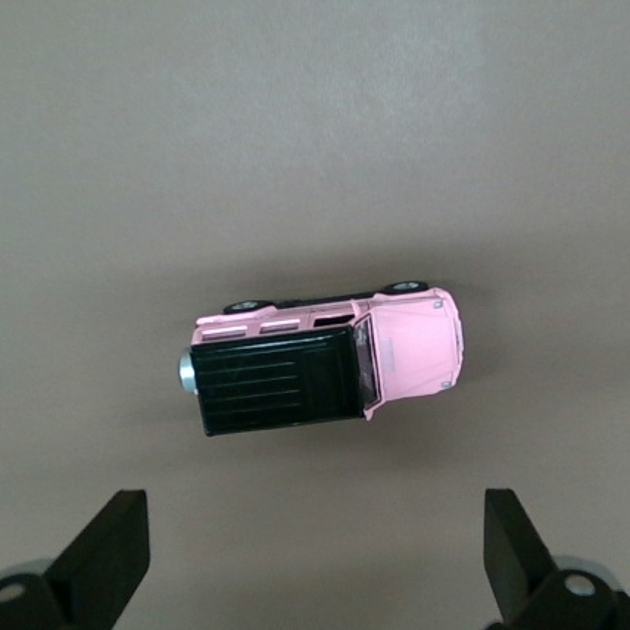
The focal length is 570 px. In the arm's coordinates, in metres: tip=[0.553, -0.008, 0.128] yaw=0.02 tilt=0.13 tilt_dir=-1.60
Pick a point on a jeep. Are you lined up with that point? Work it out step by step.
Jeep: at (327, 361)
Going straight down, the gripper lands at: (331, 380)
Error right in the image ≈ -0.001 m
Error up in the image ≈ 0.009 m
Image right, in the arm's axes = (cos(yaw), sin(yaw)) = (cos(0.02), sin(0.02)) = (1.000, 0.020)
Image up, in the arm's axes = (-sin(yaw), cos(yaw)) = (-0.020, 1.000)
Move = error right · image right + error up · image up = -0.001 · (1.000, 0.020) + 0.009 · (-0.020, 1.000) = (-0.001, 0.009) m
Target = tip + move = (0.553, -0.008) + (-0.001, 0.009) = (0.552, 0.001) m
Distance to move = √((-0.001)² + 0.009²) = 0.009 m
Lined up (within 0.02 m)? 0.009 < 0.02, so yes
